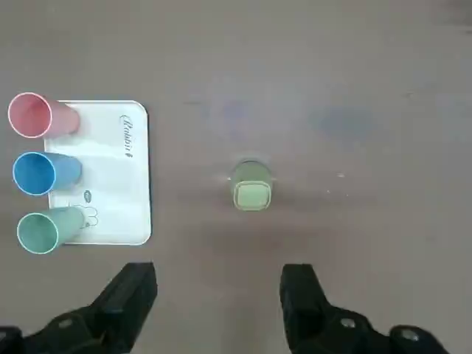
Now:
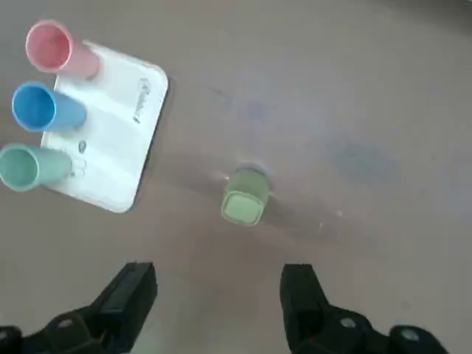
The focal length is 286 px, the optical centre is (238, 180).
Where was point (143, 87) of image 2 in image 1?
[125, 123]
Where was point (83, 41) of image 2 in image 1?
[59, 100]
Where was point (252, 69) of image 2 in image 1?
[217, 74]
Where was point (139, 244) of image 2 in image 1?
[168, 267]
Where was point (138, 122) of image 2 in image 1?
[130, 155]
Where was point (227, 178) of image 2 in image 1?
[229, 178]
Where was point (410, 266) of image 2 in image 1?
[420, 201]
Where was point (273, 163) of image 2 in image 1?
[264, 151]
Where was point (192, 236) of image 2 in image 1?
[214, 242]
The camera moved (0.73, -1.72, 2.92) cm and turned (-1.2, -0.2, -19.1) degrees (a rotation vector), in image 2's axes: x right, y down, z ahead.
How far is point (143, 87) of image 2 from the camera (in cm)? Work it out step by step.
In image 1: (125, 123)
Lens distortion: small
Without the rotation = (125, 123) rotated by (1.2, 0.2, 19.1) degrees = (151, 83)
Parallax in x = 151 - 143 = 8 px, too small to triangulate
Depth by eye ≈ 56.1 cm
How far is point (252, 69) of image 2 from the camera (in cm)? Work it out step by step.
In image 1: (217, 74)
Lens distortion: small
Without the rotation = (217, 74) rotated by (1.2, 0.2, 19.1) degrees = (255, 66)
Parallax in x = 255 - 252 = 3 px, too small to triangulate
Depth by eye ≈ 54.1 cm
